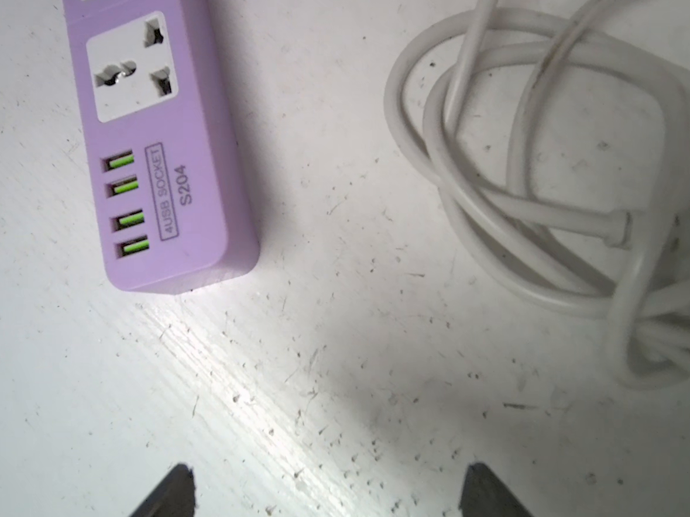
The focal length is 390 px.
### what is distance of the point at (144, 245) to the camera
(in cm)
~14.2 cm

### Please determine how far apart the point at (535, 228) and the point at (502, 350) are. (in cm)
~4.4 cm

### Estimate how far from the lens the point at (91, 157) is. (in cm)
~14.6 cm

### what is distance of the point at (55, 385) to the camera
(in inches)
~6.8 in

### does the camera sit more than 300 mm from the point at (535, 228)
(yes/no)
no

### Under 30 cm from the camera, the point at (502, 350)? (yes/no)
yes

